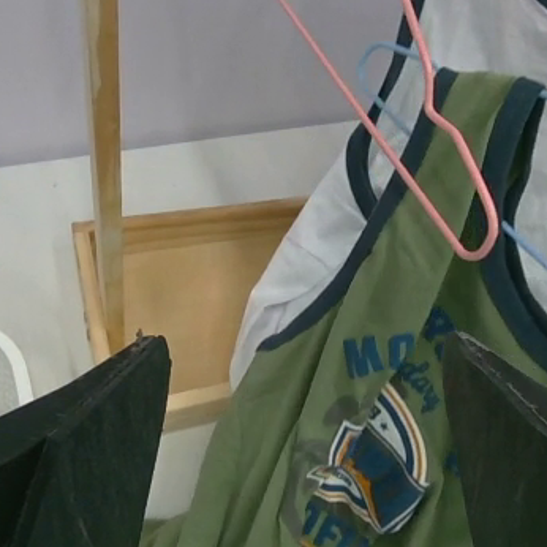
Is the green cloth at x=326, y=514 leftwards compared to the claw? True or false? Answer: false
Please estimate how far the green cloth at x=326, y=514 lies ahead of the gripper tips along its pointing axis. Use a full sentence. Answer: For the fingertips to be even with the green cloth at x=326, y=514, the arm must advance 7.7 centimeters.
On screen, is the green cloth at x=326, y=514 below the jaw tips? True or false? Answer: True.
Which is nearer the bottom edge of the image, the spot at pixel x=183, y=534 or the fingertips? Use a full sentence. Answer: The spot at pixel x=183, y=534 is nearer the bottom of the image than the fingertips.
